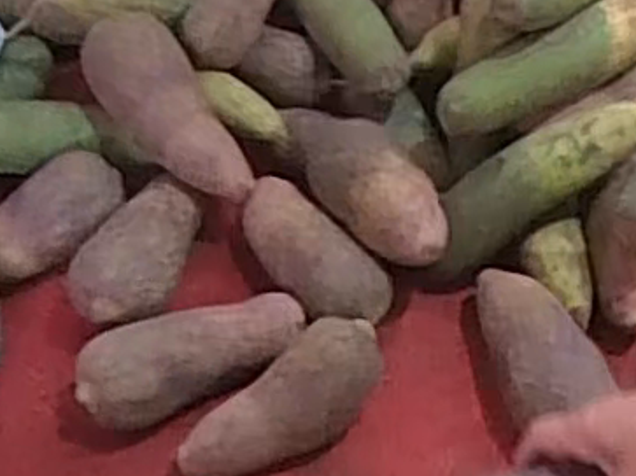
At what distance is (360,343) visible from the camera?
2.433 feet

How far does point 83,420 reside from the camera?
2.520 ft

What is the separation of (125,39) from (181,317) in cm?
22.7

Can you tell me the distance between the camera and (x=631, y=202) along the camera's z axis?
0.734m

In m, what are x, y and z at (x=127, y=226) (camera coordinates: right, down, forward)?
(-0.139, -0.008, 0.784)

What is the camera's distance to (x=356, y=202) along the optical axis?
784 mm

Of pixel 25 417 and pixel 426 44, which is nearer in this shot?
pixel 25 417

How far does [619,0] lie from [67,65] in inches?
19.24

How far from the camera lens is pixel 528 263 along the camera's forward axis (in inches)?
31.67

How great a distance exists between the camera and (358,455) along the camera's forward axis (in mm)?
757

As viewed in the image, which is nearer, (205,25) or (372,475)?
(372,475)

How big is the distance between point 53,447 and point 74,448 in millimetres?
15

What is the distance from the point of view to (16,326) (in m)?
0.814

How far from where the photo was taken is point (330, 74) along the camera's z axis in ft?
2.911

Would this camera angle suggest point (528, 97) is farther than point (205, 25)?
No

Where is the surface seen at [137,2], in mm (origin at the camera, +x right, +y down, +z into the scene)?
(-148, -193, 882)

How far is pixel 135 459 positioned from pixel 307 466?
0.121m

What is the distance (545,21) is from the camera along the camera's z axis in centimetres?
78.2

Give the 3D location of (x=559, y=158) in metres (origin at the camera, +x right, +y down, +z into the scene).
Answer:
(0.174, -0.057, 0.774)

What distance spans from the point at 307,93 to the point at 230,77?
0.065m

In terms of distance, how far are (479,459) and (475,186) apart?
19.9 centimetres
